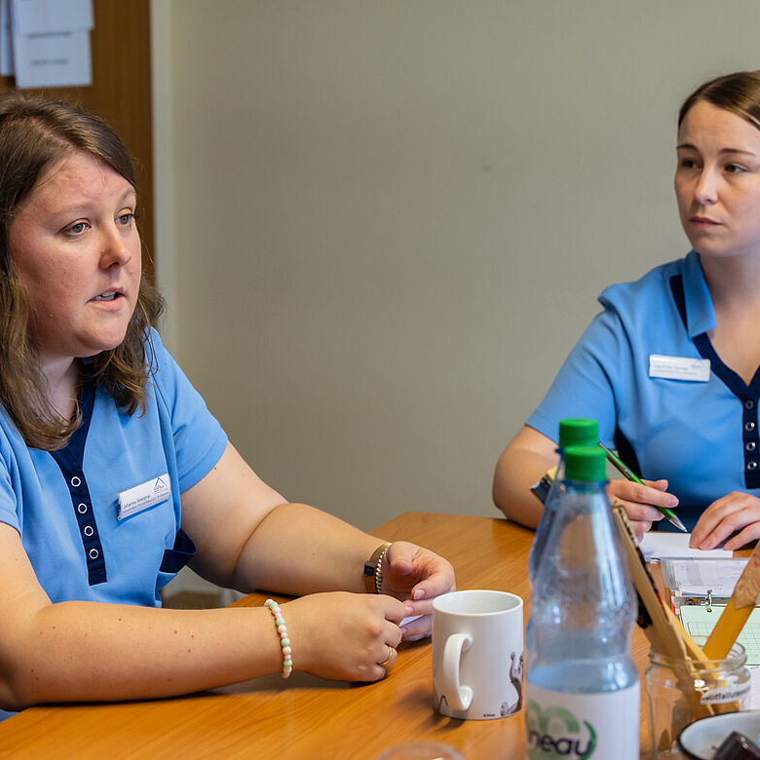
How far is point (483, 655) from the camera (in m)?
0.955
